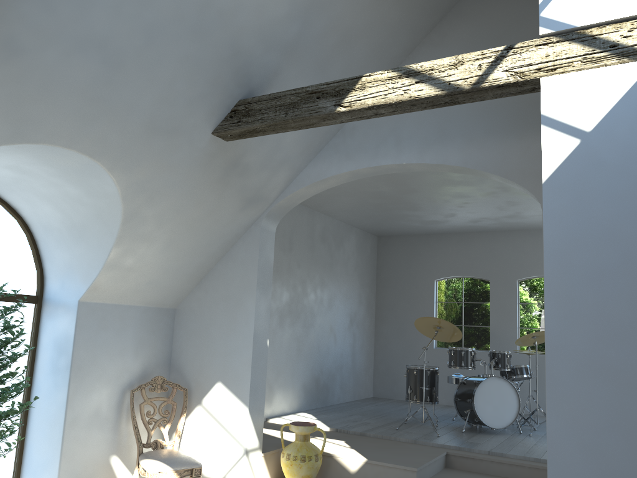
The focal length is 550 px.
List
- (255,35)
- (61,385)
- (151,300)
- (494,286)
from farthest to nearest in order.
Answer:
(494,286), (151,300), (61,385), (255,35)

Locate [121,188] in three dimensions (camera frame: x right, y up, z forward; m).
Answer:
(-1.46, 0.37, 4.09)

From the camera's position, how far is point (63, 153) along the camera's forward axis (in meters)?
3.66

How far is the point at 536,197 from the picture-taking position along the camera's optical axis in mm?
4160

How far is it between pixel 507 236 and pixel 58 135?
7.56 metres

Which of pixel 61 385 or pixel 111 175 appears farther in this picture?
pixel 61 385

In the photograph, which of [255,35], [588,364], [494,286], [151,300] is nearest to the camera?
[588,364]

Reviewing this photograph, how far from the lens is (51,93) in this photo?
3217 mm

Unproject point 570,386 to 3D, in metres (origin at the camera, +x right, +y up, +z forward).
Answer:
(1.24, -0.73, 2.71)

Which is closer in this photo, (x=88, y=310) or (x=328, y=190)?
(x=88, y=310)

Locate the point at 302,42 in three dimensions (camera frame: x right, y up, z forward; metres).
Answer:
(-0.12, 1.44, 4.05)

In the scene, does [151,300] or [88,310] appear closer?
[88,310]

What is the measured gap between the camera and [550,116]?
297 centimetres

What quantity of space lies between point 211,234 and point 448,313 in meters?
5.71

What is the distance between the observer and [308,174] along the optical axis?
17.1 feet

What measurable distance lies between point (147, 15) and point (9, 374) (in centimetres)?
279

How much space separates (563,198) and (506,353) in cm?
473

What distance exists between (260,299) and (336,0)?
2.77 metres

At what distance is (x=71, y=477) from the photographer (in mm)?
4627

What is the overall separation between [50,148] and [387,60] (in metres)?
2.79

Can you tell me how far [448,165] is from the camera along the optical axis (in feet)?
14.9

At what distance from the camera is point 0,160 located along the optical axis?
12.8ft

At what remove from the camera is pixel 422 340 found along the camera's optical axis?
31.8 feet
